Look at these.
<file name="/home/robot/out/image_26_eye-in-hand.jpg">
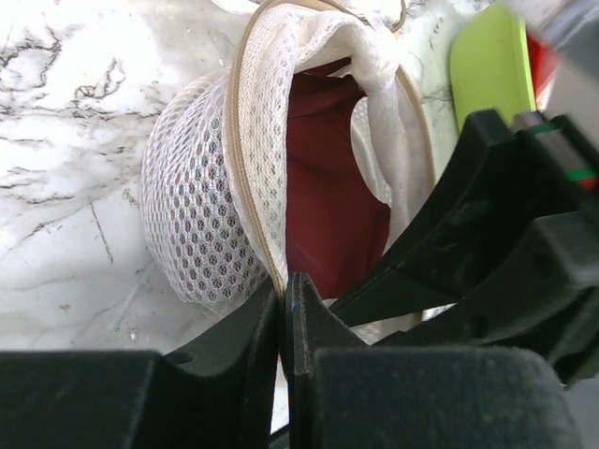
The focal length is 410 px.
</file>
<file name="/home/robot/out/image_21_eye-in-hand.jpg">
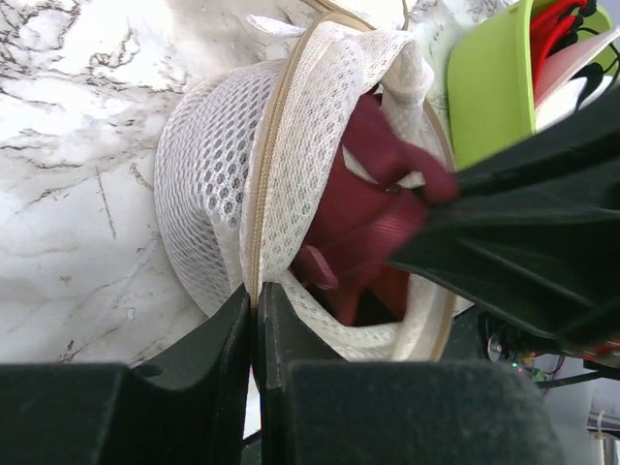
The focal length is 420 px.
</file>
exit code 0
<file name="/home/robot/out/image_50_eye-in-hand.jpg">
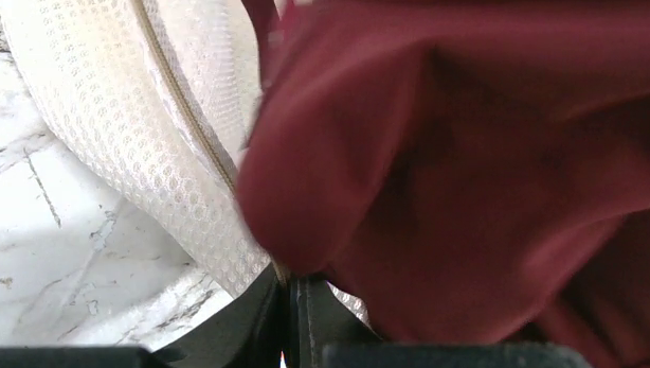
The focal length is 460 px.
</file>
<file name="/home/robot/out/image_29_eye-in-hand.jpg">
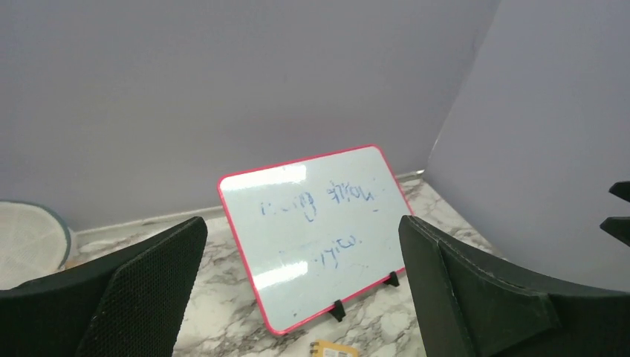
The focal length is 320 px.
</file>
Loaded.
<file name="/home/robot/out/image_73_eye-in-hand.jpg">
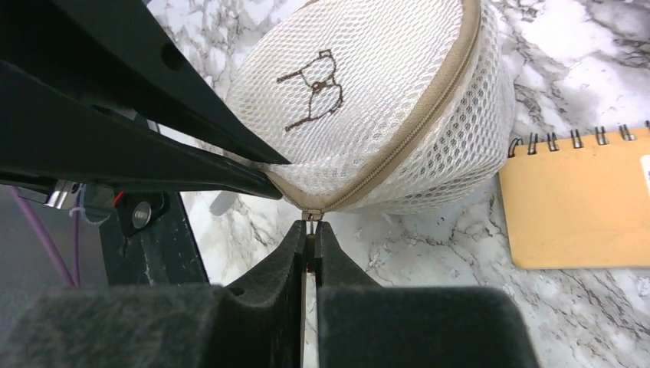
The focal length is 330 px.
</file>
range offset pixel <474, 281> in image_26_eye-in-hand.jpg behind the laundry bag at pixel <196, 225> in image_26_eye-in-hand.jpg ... 3 centimeters
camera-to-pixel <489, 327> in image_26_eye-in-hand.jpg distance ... 13 centimeters
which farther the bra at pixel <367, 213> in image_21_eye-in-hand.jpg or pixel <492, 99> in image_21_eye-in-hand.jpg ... pixel <492, 99> in image_21_eye-in-hand.jpg
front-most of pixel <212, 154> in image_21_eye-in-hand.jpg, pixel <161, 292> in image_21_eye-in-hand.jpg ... pixel <212, 154> in image_21_eye-in-hand.jpg
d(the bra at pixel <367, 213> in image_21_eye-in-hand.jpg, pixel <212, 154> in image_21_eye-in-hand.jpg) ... 5 centimeters
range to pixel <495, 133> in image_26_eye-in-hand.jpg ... 14 centimeters
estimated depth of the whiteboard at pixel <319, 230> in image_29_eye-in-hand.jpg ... 64 centimeters
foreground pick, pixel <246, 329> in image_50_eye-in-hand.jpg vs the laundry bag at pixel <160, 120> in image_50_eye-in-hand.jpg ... pixel <246, 329> in image_50_eye-in-hand.jpg
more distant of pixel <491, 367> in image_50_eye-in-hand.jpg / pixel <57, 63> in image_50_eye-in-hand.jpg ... pixel <57, 63> in image_50_eye-in-hand.jpg
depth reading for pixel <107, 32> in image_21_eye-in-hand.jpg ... 18 centimeters
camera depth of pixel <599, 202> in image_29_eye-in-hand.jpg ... 66 centimeters
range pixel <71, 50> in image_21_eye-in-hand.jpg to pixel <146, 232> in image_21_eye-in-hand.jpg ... 8 centimeters
